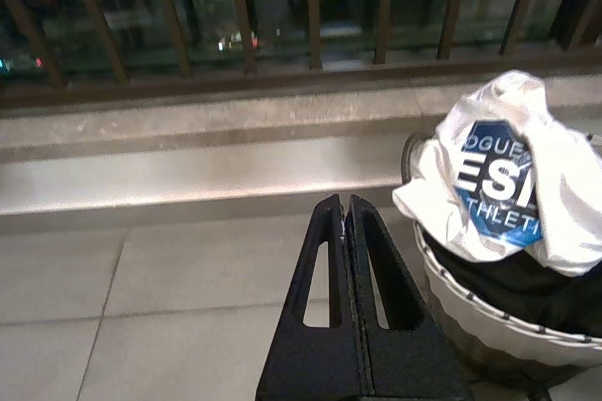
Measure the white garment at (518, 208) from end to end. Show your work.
Real span ≈ 25.8 cm
Opposite edges: (447, 115), (569, 275)
Span in pixels = √((569 - 447)² + (275 - 115)²) = 201 px
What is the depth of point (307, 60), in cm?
80.4
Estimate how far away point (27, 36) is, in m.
0.72
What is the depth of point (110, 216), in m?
0.97
